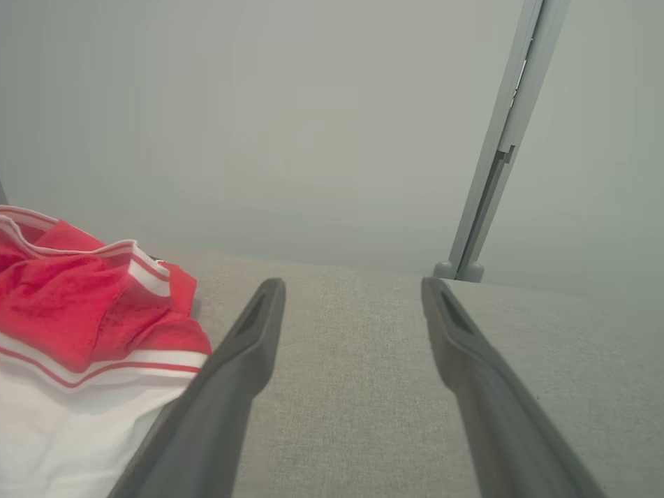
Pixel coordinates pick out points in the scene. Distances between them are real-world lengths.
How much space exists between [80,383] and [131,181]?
0.61 m

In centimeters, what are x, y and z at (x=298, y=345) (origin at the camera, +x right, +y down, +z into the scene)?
(-3.0, 8.5, 30.1)

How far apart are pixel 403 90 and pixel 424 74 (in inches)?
1.64

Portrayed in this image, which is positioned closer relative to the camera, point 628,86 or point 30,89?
point 628,86

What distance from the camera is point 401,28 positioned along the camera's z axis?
557 mm

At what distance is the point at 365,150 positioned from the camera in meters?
0.65

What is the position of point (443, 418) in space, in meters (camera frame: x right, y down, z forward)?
(0.081, 0.125, 0.240)

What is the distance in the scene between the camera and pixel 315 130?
0.64 m

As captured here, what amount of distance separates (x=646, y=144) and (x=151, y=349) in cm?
86.0

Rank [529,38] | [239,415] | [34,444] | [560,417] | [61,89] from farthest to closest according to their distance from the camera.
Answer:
[61,89] → [529,38] → [560,417] → [34,444] → [239,415]

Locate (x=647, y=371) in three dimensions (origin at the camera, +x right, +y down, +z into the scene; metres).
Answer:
(0.309, 0.120, 0.301)

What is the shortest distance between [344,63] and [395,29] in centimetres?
9.6

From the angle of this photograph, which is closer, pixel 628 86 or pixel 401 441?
pixel 401 441

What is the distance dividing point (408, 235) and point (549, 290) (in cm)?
38.1

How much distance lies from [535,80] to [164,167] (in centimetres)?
70.6

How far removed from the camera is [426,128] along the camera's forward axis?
0.62m

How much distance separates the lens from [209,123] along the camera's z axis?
649mm

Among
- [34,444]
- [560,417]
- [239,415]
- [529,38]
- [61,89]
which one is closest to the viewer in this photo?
[239,415]

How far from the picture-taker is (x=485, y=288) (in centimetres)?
43.1

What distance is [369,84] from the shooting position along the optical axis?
0.60 metres

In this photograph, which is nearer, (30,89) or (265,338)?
(265,338)

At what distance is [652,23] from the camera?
52.3 centimetres

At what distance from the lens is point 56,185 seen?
2.384 feet
